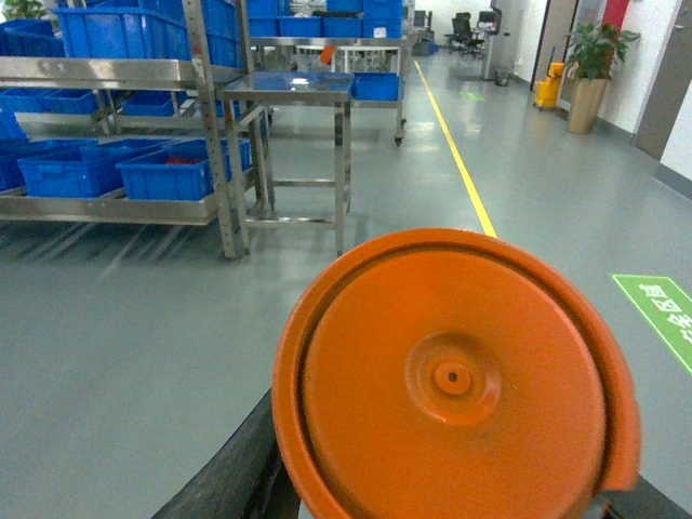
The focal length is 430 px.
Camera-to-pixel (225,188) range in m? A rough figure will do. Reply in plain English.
Seen from the camera, pixel (225,188) lies at a depth of 1.9 m.

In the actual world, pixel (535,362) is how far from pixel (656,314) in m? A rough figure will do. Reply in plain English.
Pixel (535,362) and pixel (656,314) are 2.1 m apart.

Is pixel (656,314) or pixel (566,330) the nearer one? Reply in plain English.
Looking at pixel (656,314) and pixel (566,330), the camera sits closer to pixel (566,330).

